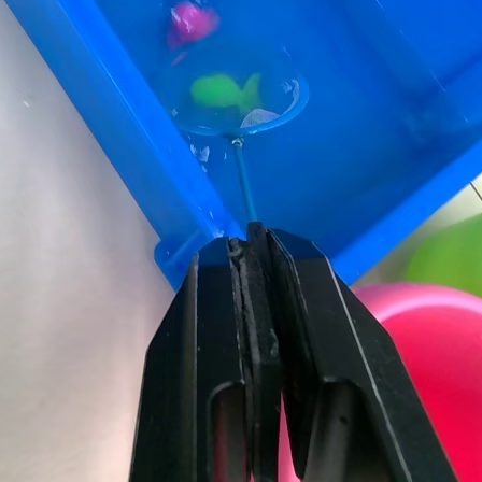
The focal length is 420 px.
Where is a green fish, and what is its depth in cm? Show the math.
Location: (216, 91)
Opposite edges: (192, 95), (258, 93)
Size in the image = √((258 − 192)² + (95 − 93)²) = 66 px
Actual size ≈ 3.4 cm
Depth = focal length × actual size ÷ size in the image = 420 × 3.4 ÷ 66 = 21.6 cm
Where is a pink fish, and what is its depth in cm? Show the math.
Location: (195, 24)
Opposite edges: (185, 1), (197, 41)
Size in the image = √((197 − 185)² + (41 − 1)²) = 42 px
Actual size ≈ 2.1 cm
Depth = focal length × actual size ÷ size in the image = 420 × 2.1 ÷ 42 = 21.0 cm
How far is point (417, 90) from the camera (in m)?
0.247
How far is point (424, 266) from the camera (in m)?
0.212
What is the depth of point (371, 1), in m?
0.252
